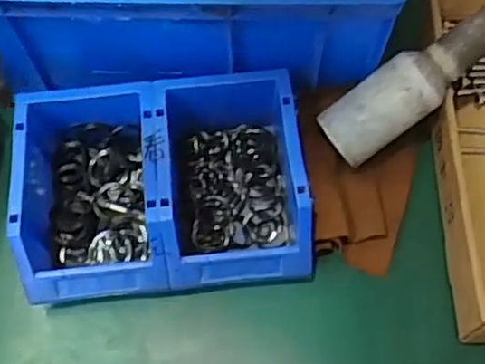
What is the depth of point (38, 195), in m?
0.457
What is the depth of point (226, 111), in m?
0.461
